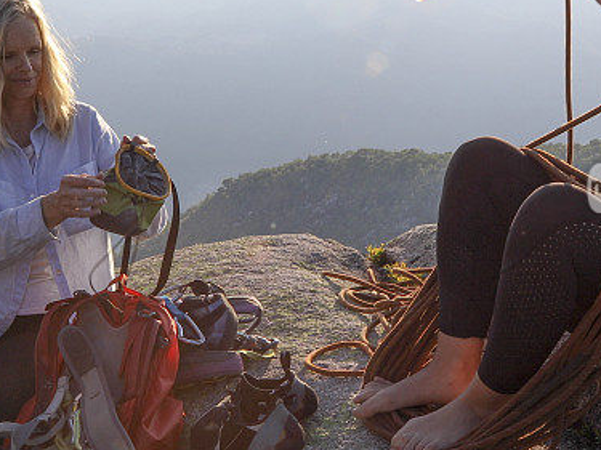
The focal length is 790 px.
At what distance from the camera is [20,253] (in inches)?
120

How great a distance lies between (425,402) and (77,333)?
4.15 feet

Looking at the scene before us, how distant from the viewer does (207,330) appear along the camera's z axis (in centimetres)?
357

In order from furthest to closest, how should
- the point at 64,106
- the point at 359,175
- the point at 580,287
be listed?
the point at 359,175, the point at 64,106, the point at 580,287

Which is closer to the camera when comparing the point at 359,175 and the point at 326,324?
the point at 326,324

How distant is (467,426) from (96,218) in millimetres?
1470

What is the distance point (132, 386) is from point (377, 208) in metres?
33.8

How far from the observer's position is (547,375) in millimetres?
2541

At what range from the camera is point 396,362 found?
10.1ft

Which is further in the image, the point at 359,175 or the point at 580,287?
the point at 359,175

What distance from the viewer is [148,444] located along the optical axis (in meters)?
2.81

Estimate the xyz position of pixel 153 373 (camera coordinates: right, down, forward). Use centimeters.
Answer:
(-55, 56, 298)

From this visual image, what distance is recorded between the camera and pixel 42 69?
3.48 m

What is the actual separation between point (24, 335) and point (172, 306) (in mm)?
618

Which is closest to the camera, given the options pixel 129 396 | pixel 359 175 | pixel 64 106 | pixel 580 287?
pixel 580 287

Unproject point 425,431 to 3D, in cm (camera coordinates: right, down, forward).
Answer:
(41, 67, 260)

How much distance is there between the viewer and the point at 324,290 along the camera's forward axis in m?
4.74

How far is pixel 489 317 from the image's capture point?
2.68m

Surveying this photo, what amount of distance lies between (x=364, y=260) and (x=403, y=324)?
9.79 feet

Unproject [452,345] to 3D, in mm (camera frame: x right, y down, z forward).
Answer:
(523, 412, 2733)

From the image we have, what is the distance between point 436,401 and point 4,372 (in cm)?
171

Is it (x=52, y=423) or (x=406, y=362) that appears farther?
(x=406, y=362)

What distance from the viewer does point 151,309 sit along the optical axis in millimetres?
3122
